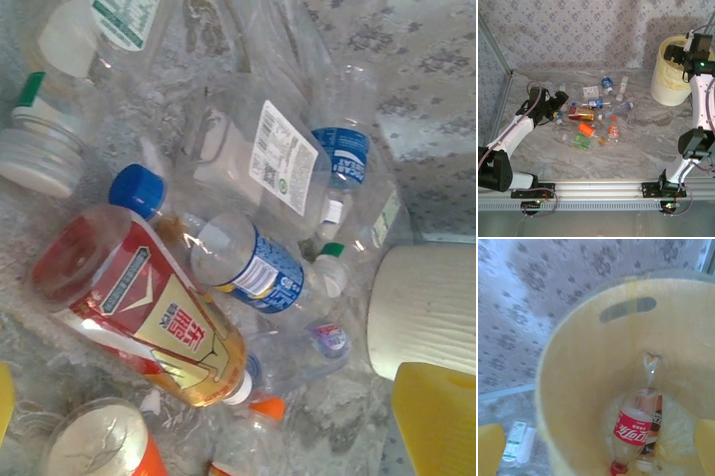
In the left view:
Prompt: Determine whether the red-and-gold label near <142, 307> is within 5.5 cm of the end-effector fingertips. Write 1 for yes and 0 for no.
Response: 0

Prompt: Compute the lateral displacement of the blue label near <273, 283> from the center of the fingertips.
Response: 5.4 cm right.

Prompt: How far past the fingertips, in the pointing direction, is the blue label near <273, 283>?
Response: Around 18.0 cm.

